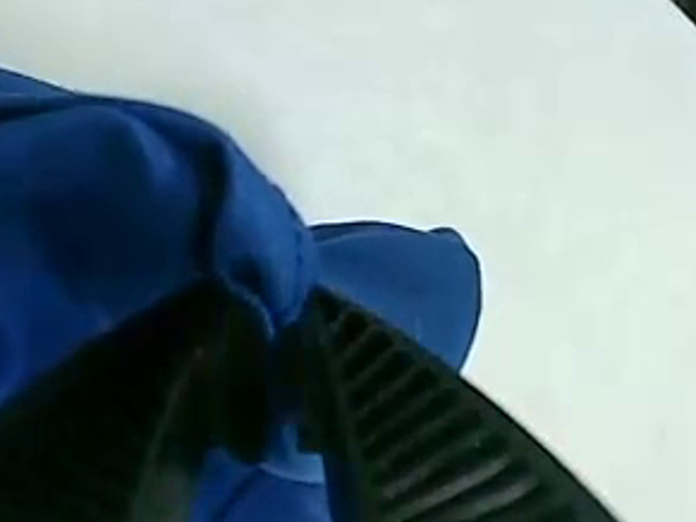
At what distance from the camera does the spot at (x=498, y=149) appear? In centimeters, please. 30.6 cm
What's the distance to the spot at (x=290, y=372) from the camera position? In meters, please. 0.138 m
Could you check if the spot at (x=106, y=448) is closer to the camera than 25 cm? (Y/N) Y
